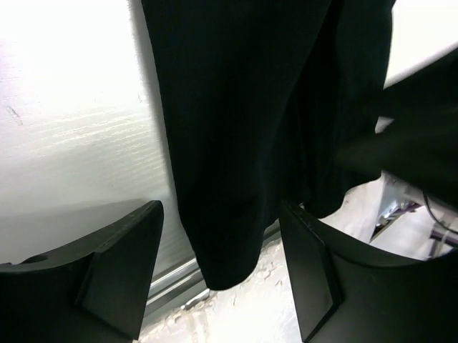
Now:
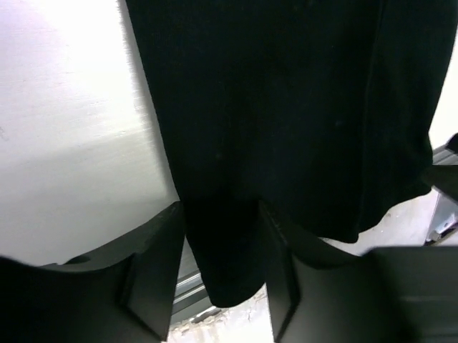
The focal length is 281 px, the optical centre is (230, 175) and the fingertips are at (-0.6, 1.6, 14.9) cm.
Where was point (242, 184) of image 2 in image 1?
[233, 170]
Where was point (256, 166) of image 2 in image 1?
[244, 153]
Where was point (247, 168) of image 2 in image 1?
[237, 155]
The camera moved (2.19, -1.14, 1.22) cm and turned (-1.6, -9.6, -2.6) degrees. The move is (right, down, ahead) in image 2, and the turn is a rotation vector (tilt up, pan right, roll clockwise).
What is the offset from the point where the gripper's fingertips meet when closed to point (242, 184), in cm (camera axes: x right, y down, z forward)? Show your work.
Match in image 1: (233, 170)
Lens distortion: small
Without the rotation = (233, 170) rotated by (1.6, 9.6, 2.6) degrees = (281, 163)
Parallax in x = 281 - 242 = 39 px
Pixels from centre = 281 - 230 = 51 px
Depth = (focal length · move right - pixels from centre · move ahead) / parallax = (281 · 2.19 - 51 · 1.22) / 39 = (615.39 - 62.22) / 39 = 553.17 / 39 = 14.2 cm
Right of the camera = (x - centre x) · depth / focal length = (242 - 230) · 14.2 / 281 = 0.6 cm
Down from the camera = (y - centre y) · depth / focal length = (184 - 175) · 14.2 / 281 = 0.5 cm
Offset = (right, down, depth) - fingertips = (0.6, 0.5, 14.2) - (-0.6, 1.6, 14.9) = (1.2, -1.1, -0.7) cm
Would closing now pinch that exact spot? maybe
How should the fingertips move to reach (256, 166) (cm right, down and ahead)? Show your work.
Match in image 1: (244, 153)
Lens distortion: small
Without the rotation = (244, 153) rotated by (1.6, 9.6, 2.6) degrees = (293, 146)
Parallax in x = 293 - 256 = 37 px
Pixels from centre = 293 - 230 = 63 px
Depth = (focal length · move right - pixels from centre · move ahead) / parallax = (281 · 2.19 - 63 · 1.22) / 37 = (615.39 - 76.86) / 37 = 538.53 / 37 = 14.6 cm
Right of the camera = (x - centre x) · depth / focal length = (256 - 230) · 14.6 / 281 = 1.4 cm
Down from the camera = (y - centre y) · depth / focal length = (166 - 175) · 14.6 / 281 = -0.5 cm
Offset = (right, down, depth) - fingertips = (1.4, -0.5, 14.6) - (-0.6, 1.6, 14.9) = (2.0, -2.1, -0.3) cm
Would closing now pinch that exact spot? maybe
